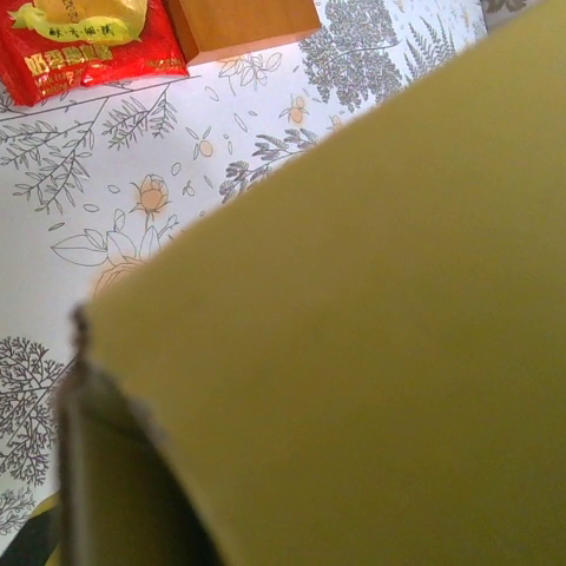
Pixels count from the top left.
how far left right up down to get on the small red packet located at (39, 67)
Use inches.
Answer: 3.0 left, 2.8 up
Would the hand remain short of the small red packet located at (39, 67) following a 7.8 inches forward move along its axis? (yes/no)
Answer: no
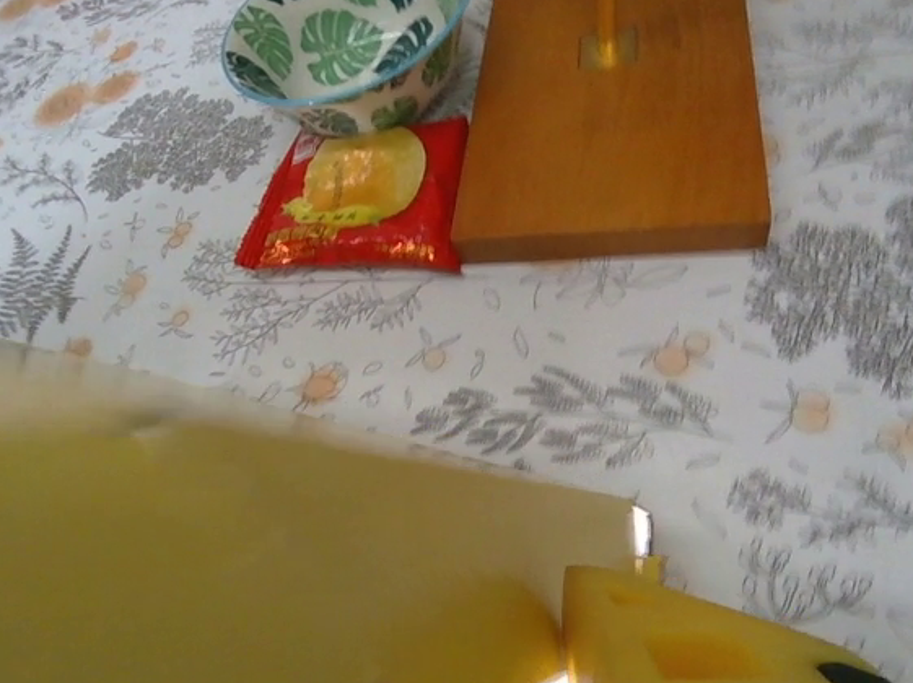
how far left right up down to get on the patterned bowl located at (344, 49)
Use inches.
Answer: 2.7 left, 3.1 up
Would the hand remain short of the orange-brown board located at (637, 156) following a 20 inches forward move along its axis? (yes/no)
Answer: no
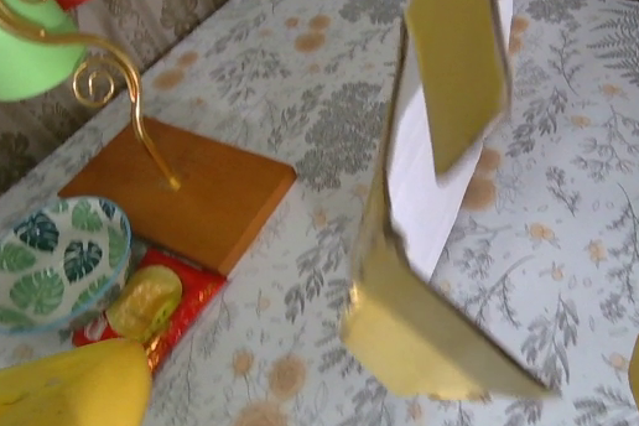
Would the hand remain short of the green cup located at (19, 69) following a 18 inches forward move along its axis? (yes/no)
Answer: no
